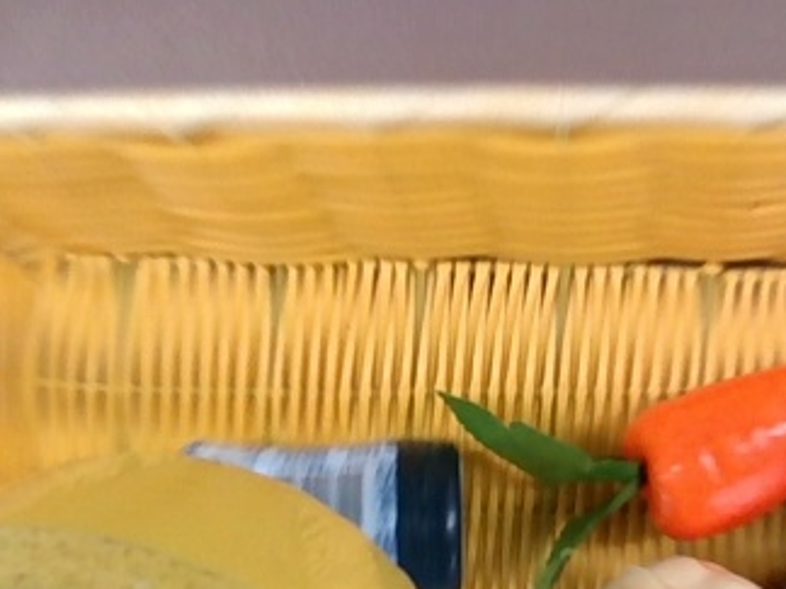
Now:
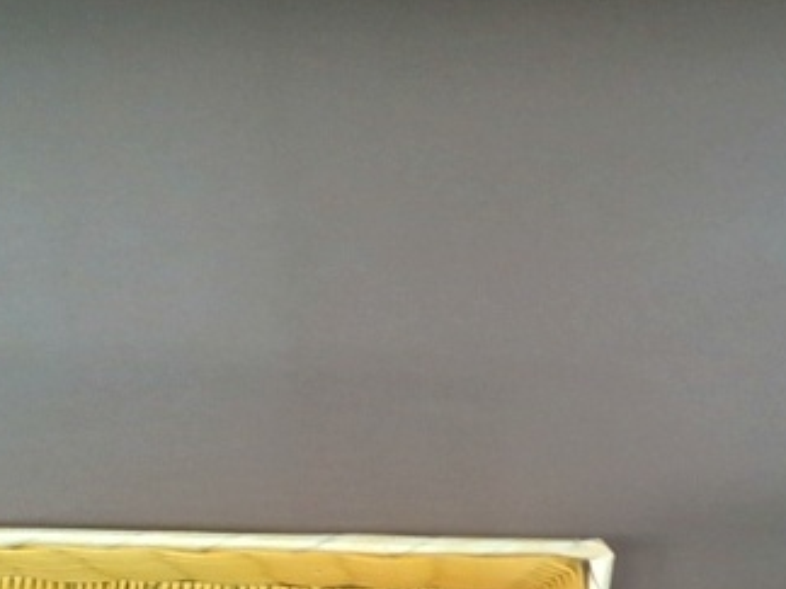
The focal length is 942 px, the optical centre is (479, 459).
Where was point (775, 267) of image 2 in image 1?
out of view
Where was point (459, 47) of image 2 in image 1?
out of view
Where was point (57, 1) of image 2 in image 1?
out of view
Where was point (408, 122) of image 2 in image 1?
out of view
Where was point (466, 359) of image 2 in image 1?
out of view
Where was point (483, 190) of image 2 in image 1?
out of view
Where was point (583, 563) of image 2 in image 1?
out of view
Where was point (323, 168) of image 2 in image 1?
out of view
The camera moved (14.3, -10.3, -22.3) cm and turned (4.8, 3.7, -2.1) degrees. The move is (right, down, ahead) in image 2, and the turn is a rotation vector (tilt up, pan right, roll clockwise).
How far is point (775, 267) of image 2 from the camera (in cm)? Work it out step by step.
In image 1: out of view, so can't triangulate
Depth ≈ 52.7 cm
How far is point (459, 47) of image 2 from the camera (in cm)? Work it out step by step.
In image 1: out of view, so can't triangulate
Depth ≈ 50.4 cm
